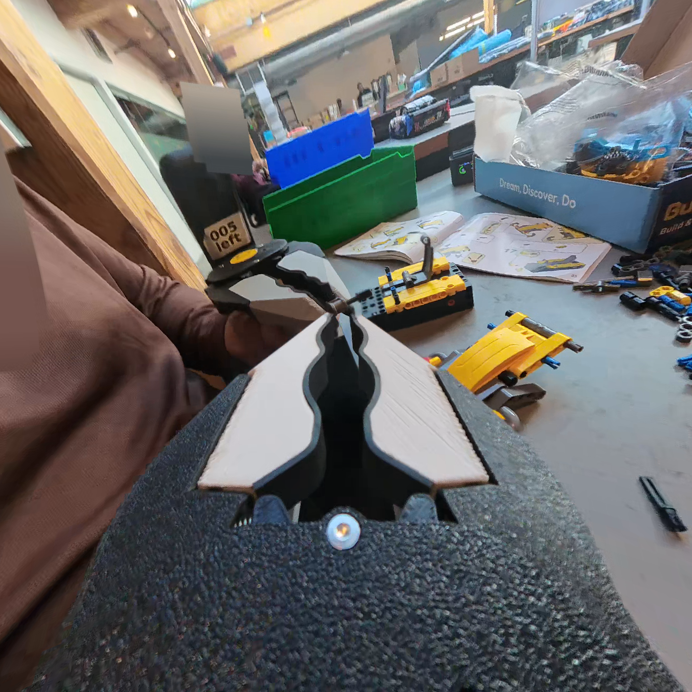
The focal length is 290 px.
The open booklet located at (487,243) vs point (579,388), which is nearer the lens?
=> point (579,388)
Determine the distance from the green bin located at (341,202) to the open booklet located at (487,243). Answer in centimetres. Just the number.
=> 27.8
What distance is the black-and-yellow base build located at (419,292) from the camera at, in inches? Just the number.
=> 10.7
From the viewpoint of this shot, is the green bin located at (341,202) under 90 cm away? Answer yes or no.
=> Yes.
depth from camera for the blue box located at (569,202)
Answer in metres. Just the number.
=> 0.309
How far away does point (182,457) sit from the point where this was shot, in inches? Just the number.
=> 2.7
